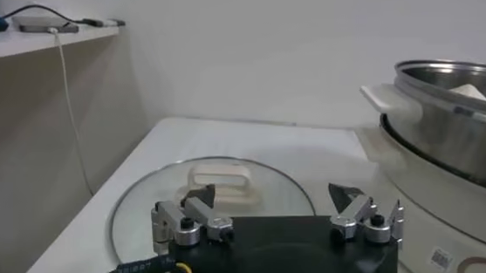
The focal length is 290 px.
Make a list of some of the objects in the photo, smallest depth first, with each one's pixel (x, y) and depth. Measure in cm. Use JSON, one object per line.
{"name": "glass pot lid", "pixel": [243, 187], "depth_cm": 40.1}
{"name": "gray electronic device", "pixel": [35, 24], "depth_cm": 46.2}

